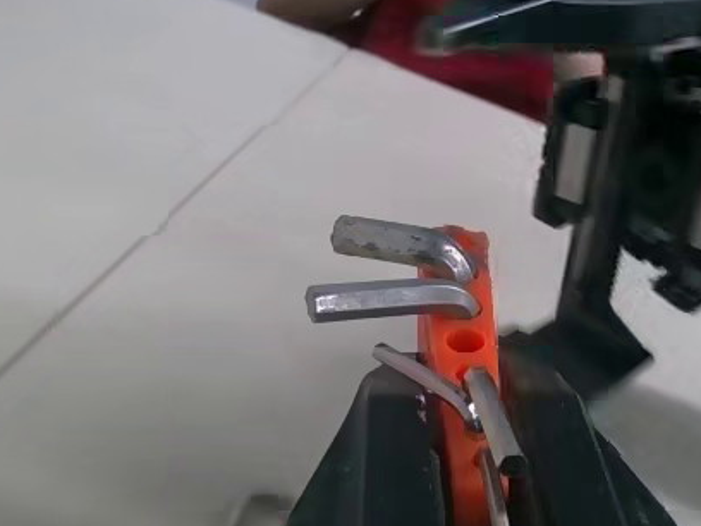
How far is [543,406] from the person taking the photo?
0.073 metres

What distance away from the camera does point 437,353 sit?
0.081 meters

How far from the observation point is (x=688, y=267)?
0.486ft

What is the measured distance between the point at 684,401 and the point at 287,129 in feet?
0.897

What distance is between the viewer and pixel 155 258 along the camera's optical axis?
28.0 cm

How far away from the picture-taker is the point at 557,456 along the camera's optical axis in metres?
0.066

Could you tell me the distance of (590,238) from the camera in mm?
154

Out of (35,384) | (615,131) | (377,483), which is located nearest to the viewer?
(377,483)

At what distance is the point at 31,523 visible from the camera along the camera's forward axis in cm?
16.9

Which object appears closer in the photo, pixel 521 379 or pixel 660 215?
pixel 521 379

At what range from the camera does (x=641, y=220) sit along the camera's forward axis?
0.154 meters

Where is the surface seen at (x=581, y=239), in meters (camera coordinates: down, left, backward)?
(-0.005, -0.053, -0.155)

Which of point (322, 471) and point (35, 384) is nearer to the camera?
point (322, 471)

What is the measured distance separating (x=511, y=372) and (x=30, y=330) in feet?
0.631

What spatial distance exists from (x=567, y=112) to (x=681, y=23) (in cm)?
4.0

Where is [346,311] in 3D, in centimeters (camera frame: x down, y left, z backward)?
(0.6, 0.0, -7.8)

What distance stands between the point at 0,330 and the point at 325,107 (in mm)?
305

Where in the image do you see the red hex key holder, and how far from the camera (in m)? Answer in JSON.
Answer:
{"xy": [461, 358], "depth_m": 0.080}
